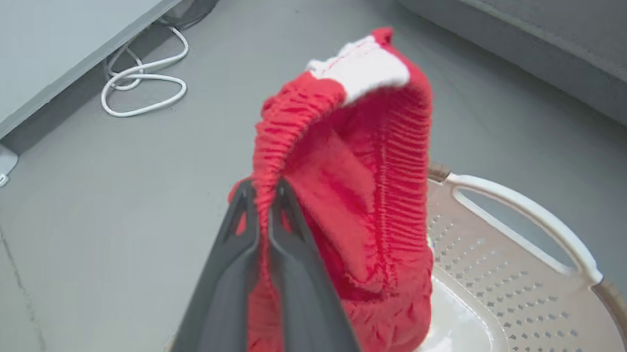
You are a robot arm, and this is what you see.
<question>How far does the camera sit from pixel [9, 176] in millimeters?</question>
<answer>497 millimetres.</answer>
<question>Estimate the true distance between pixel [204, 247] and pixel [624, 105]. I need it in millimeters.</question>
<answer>486 millimetres.</answer>
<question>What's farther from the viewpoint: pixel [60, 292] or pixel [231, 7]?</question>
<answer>Pixel [231, 7].</answer>
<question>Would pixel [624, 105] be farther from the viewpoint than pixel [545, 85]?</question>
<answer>No.</answer>
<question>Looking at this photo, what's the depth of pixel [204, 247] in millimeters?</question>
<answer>426 millimetres.</answer>
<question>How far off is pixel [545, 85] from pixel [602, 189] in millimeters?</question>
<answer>154 millimetres.</answer>
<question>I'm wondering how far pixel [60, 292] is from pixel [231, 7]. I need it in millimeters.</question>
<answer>540 millimetres.</answer>
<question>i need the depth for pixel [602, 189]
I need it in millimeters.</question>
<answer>420 millimetres.</answer>
